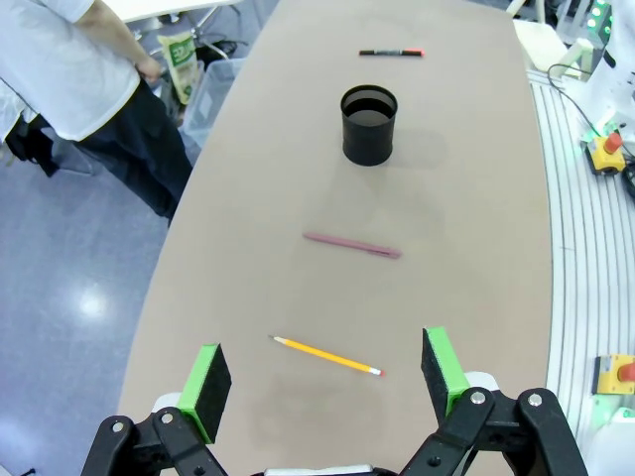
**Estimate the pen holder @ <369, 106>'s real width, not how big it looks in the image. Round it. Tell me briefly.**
The pen holder @ <369, 106> has a width of 7 centimeters.

